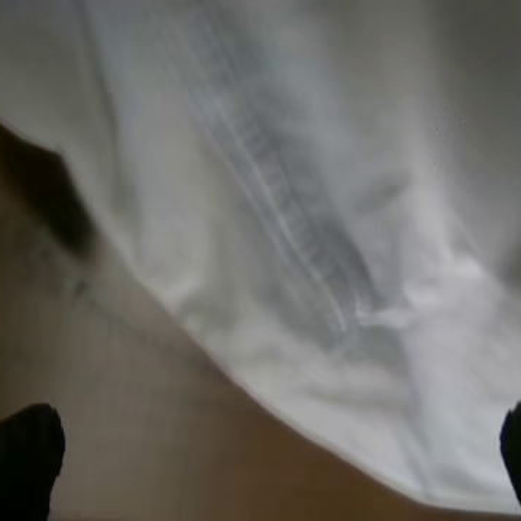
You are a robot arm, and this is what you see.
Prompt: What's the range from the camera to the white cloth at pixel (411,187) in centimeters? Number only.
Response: 11.2

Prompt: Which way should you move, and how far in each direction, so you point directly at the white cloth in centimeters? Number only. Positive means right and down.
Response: (+3.1, -3.9)

